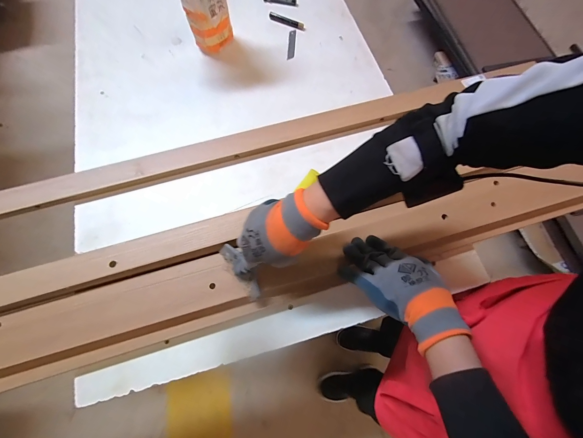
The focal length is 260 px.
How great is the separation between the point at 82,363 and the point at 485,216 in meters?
0.71

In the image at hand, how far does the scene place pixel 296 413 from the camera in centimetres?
109.5

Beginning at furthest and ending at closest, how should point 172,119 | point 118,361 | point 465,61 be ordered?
point 465,61 > point 172,119 > point 118,361

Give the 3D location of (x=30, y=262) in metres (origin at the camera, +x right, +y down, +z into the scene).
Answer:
(-1.009, 0.170, 1.016)

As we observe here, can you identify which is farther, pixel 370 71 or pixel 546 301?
pixel 370 71

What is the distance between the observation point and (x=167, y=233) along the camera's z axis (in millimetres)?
444

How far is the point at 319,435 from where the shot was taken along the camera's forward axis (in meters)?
1.08

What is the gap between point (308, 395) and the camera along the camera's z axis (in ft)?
3.70

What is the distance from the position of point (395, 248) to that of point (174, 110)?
0.55 m

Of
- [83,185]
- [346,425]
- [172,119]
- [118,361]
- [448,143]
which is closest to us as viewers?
[448,143]

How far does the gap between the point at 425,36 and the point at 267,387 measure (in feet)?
7.11

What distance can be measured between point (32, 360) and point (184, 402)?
774 millimetres

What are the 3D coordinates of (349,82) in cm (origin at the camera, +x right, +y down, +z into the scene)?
(14.0, -32.7, 62.9)

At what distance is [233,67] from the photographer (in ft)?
2.05

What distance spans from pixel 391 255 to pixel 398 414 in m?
0.33

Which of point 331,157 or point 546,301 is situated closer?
point 546,301

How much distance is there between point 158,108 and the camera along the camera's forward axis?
59.7 centimetres

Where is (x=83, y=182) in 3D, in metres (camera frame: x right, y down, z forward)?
(-0.395, -0.069, 0.500)

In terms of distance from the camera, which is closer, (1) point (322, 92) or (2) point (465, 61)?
(1) point (322, 92)

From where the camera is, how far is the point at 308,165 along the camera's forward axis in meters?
0.53

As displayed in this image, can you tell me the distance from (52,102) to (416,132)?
7.138 ft

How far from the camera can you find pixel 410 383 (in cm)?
46.9

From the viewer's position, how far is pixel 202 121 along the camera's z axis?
61.0 centimetres
